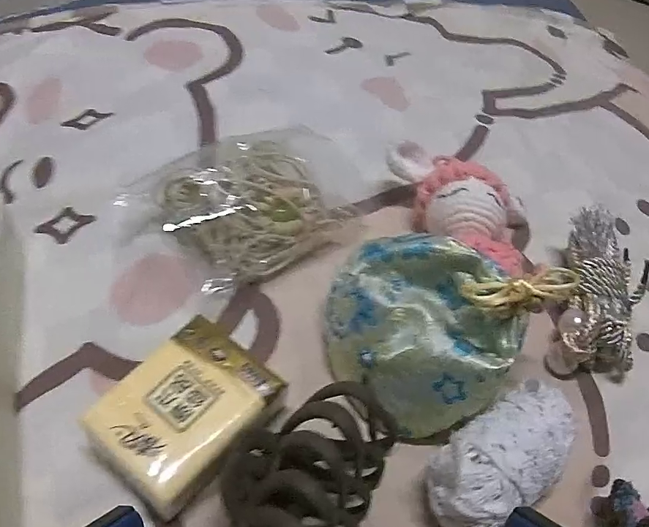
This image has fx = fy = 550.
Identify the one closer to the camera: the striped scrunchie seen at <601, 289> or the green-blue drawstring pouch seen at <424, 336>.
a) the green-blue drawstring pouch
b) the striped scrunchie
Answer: a
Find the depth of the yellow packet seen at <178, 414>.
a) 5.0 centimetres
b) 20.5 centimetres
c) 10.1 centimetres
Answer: b
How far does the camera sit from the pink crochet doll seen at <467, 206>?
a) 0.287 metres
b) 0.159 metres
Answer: a
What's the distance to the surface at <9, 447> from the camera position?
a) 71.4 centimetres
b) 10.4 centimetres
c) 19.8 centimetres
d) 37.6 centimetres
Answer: c
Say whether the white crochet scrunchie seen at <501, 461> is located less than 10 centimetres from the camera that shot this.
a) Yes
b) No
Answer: b
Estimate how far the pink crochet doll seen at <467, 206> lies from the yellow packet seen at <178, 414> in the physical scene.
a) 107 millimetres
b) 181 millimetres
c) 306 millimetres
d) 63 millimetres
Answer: b
